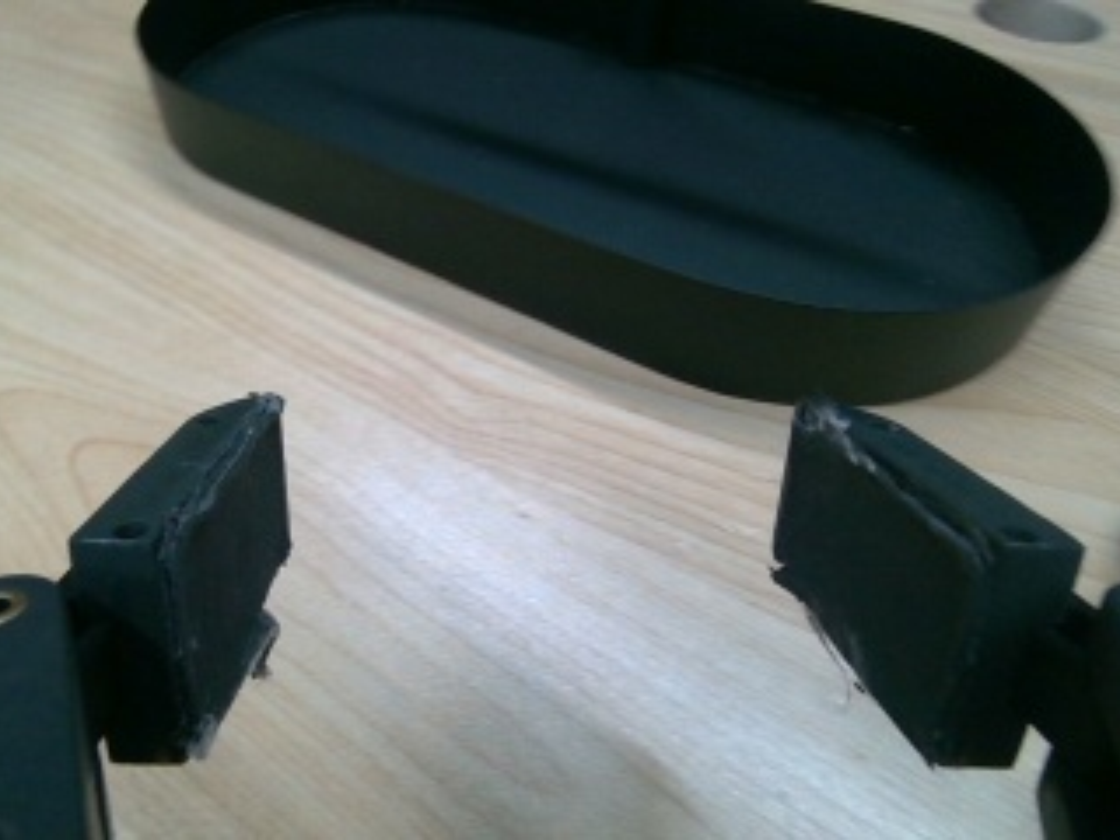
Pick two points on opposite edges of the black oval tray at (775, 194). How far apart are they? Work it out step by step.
Real span ≈ 21.8 cm
Opposite edges: (271, 201), (1107, 201)
Apparent span = 1107 − 271 = 836 px
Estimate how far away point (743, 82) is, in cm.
27.4
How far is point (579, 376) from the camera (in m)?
0.184
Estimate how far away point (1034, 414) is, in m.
0.175
